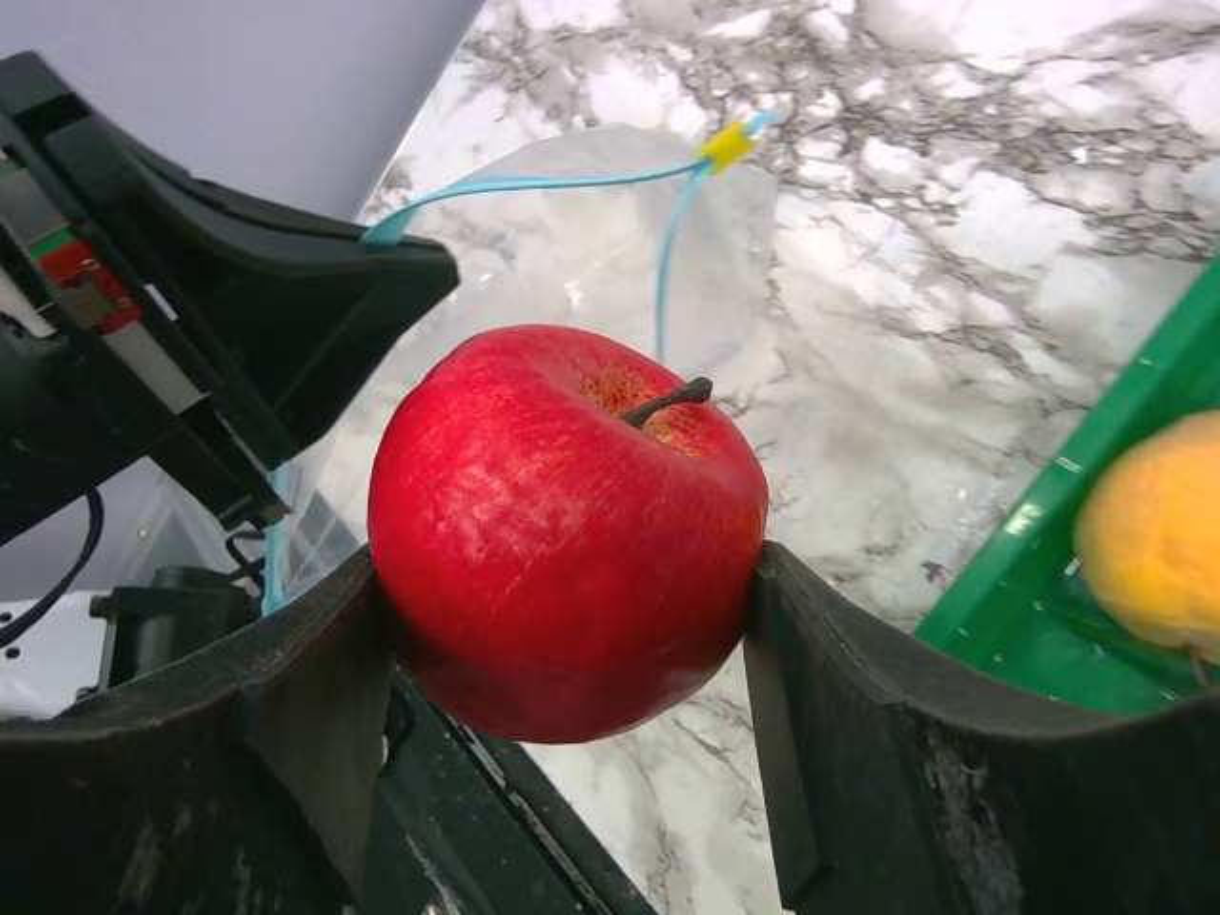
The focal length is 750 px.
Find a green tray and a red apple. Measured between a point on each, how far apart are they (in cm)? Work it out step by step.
Green tray: at (1060, 536), depth ≈ 26.7 cm
Red apple: at (563, 517), depth ≈ 10.7 cm
Gap in the image plane ≈ 16.9 cm
Depth gap = 26.7 − 10.7 = 16.0 cm
Distance = √(gap in the image plane² + depth gap²) = √(16.9² + 16.0²) = 23.3 cm
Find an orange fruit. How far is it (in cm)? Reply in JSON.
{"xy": [1154, 553], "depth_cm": 22.6}
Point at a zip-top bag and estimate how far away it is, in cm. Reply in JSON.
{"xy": [555, 258], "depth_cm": 48.6}
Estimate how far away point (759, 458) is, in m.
0.38
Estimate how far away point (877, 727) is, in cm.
7.1
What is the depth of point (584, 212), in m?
0.48
